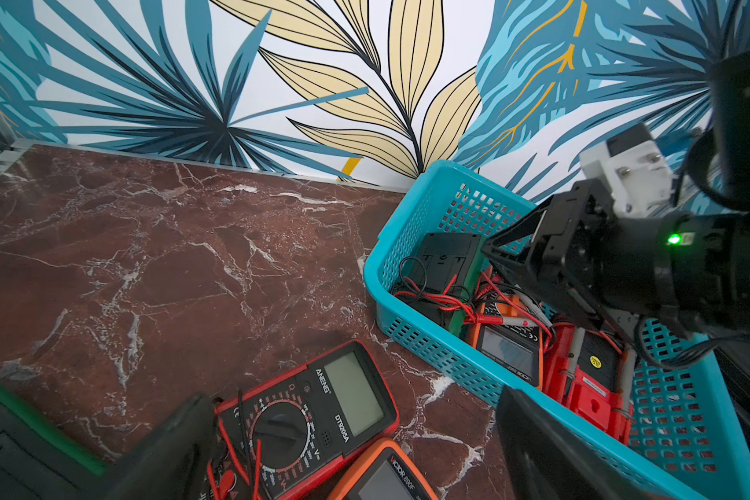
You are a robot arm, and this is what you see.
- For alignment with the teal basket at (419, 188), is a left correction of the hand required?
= no
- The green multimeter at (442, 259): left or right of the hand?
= right
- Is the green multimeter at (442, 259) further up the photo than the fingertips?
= yes
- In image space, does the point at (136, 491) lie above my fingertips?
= no
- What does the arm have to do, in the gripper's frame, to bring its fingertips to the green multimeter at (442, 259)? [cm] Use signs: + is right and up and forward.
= [11.5, -11.8, 27.6]
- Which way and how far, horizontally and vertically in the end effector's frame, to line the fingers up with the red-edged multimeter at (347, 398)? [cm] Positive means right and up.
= [-0.8, -16.3]
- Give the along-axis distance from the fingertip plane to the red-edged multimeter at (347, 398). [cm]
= 11.9
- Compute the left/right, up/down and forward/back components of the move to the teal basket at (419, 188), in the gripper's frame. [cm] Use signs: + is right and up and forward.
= [8.0, -3.3, 29.7]
